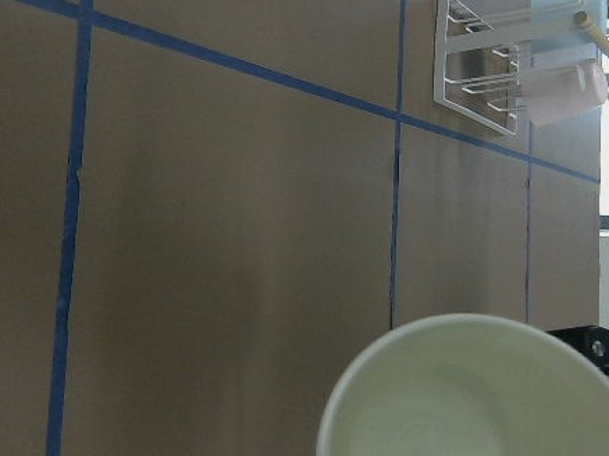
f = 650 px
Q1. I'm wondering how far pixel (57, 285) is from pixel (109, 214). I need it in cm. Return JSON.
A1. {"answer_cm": 5.7}

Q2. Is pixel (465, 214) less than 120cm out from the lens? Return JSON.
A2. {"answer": true}

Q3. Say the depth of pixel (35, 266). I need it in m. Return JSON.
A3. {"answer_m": 0.392}

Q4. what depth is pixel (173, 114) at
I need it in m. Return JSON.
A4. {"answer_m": 0.470}

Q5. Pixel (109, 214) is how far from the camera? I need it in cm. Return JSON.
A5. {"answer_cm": 43.1}

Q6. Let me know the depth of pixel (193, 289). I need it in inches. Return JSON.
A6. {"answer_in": 19.4}

